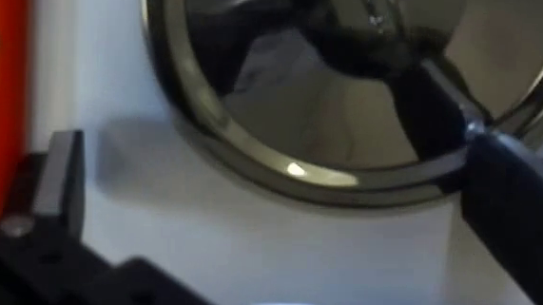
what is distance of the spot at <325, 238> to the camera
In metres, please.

0.178 meters

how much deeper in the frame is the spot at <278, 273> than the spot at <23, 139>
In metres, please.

0.026 meters

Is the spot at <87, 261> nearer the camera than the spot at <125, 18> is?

yes

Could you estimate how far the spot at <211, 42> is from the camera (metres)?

0.153 meters

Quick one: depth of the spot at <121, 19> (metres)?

0.151 meters

